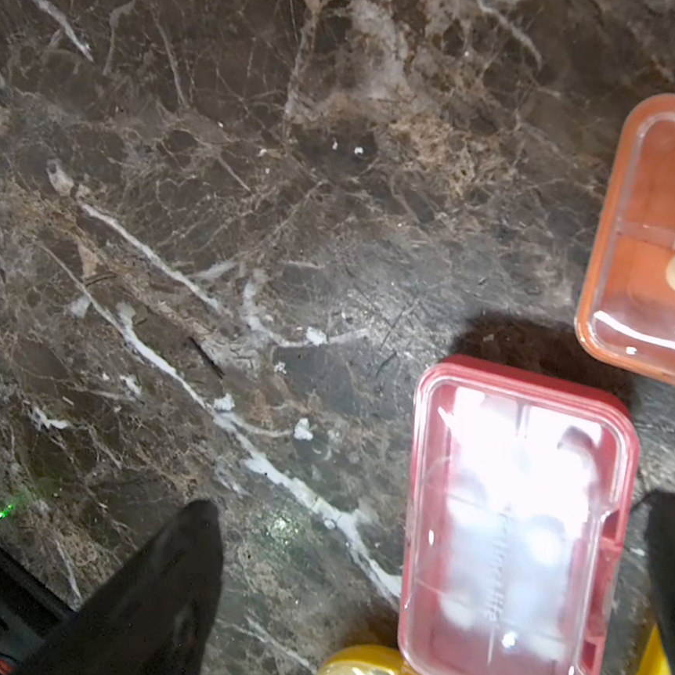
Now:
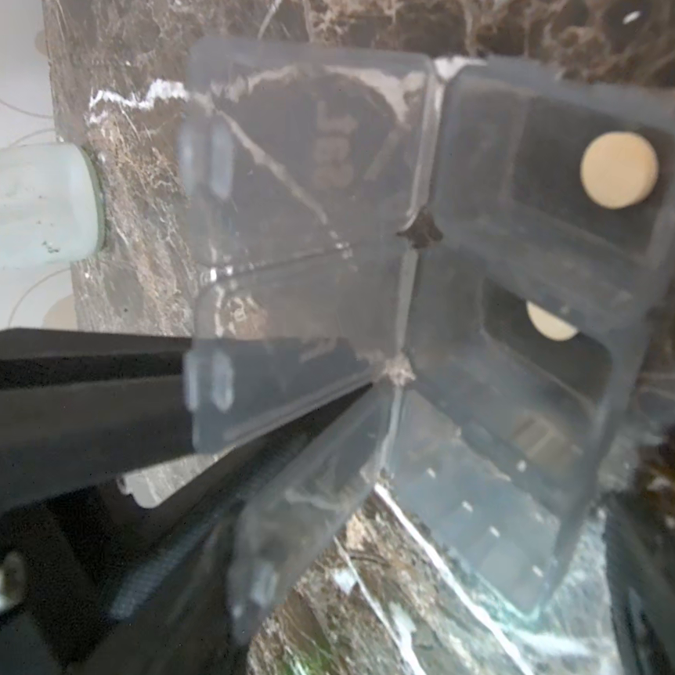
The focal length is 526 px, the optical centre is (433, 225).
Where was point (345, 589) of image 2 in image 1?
[81, 314]
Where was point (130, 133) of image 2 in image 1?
out of view
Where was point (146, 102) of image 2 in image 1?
out of view
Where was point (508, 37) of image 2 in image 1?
out of view
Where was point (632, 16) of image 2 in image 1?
out of view
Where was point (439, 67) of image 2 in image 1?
out of view
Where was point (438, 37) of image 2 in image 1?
out of view
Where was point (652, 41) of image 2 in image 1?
out of view
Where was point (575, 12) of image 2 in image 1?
out of view
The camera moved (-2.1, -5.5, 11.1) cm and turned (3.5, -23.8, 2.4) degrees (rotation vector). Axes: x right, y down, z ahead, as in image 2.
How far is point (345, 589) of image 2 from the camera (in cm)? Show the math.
Same point in image 1: (81, 314)
Lens distortion: small, but non-square pixels can throw off triangulation
Depth by eye ~ 17.8 cm
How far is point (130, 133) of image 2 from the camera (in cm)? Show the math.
Same point in image 1: out of view, so can't triangulate
Depth by eye ~ 24.8 cm
